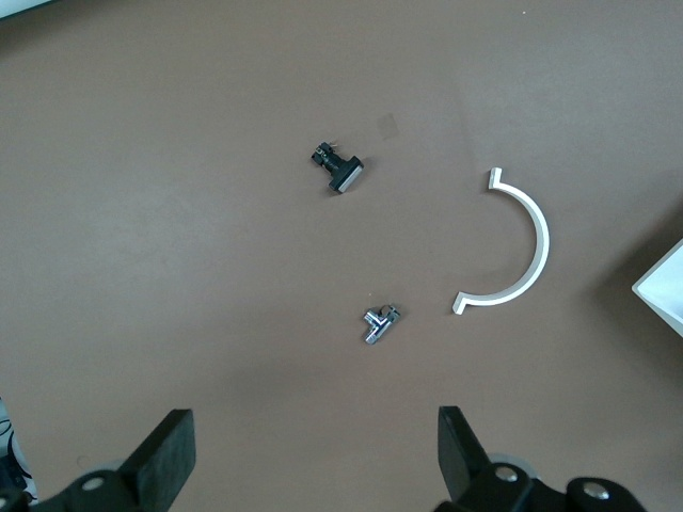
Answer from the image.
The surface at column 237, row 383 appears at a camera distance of 59.8 centimeters.
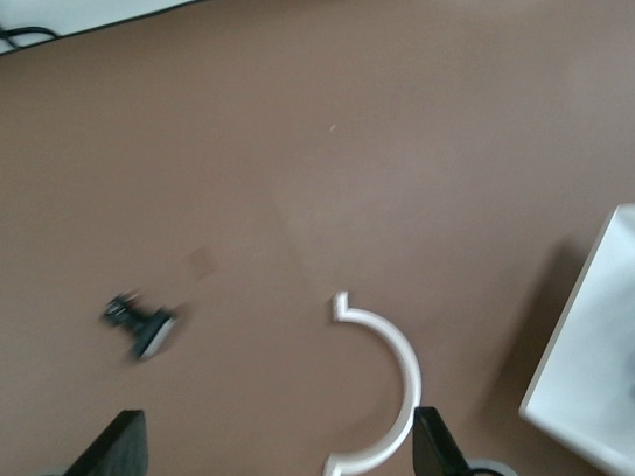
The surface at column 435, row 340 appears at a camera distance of 50.4 centimeters.
